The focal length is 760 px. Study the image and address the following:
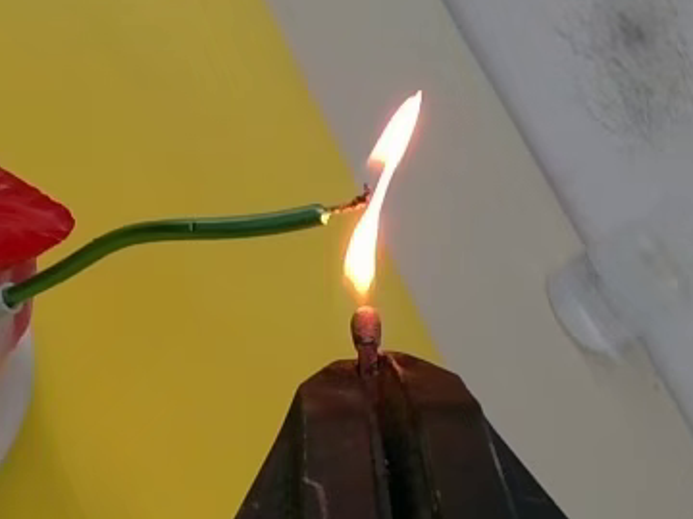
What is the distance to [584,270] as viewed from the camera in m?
0.503

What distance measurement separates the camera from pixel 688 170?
549mm

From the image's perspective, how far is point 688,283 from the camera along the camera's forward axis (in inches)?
18.91

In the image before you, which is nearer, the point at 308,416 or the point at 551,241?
the point at 308,416

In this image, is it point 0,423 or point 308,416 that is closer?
point 308,416

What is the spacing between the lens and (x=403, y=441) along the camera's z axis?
7.8 centimetres

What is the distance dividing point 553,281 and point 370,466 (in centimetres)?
46.5

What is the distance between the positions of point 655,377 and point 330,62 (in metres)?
0.330

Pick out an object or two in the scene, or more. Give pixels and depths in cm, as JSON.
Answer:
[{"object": "match", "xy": [368, 327], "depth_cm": 10.1}]

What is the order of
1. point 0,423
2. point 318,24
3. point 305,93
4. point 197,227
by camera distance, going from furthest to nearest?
point 318,24 > point 305,93 > point 0,423 > point 197,227

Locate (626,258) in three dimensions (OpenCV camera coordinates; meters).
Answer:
(0.179, 0.000, 0.487)

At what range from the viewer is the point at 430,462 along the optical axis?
0.071 metres

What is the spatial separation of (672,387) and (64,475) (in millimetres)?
480

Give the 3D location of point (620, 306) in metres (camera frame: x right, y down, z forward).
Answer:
(0.174, 0.030, 0.481)

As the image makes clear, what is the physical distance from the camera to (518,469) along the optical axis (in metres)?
0.073

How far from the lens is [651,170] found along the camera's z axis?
0.564m

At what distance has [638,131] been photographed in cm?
57.0
